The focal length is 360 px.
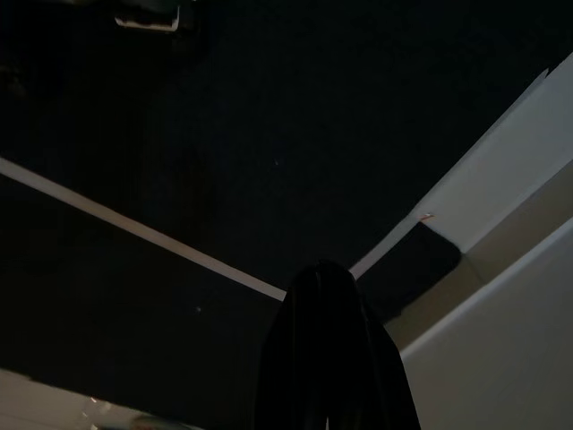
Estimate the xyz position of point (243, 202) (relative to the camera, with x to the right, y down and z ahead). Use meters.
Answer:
(-0.072, -0.012, 0.604)

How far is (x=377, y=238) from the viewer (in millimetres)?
649

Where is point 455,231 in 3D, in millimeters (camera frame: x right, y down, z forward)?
(311, 40, 662)

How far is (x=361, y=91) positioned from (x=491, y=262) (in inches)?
15.74

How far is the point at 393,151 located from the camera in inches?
22.65

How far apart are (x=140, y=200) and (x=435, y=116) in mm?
490

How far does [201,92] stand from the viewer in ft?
1.69

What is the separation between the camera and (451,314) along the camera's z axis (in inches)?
26.74

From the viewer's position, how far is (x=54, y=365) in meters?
0.81

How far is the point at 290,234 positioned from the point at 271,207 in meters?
0.06

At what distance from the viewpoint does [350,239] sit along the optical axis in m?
0.66

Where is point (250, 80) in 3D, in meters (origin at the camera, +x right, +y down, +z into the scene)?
(-0.051, -0.184, 0.510)

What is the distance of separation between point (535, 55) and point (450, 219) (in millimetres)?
282

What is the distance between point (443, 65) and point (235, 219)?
39.8cm

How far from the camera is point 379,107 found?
21.24 inches

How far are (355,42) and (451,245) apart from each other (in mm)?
409

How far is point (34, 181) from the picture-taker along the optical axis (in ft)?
1.88

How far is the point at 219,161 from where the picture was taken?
56.6 centimetres
